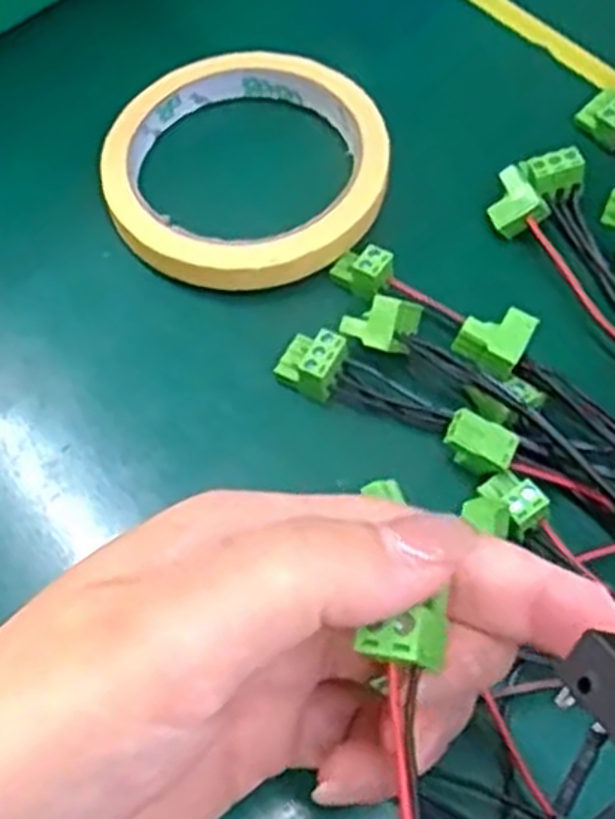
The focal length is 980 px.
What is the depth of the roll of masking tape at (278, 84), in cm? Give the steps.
Endpoints: (99, 170), (390, 170)
Actual size ≈ 9.8 cm
Size in the image = 390 - 99 = 291 px
Depth = focal length · actual size / size in the image = 980 · 9.8 / 291 = 33.0 cm
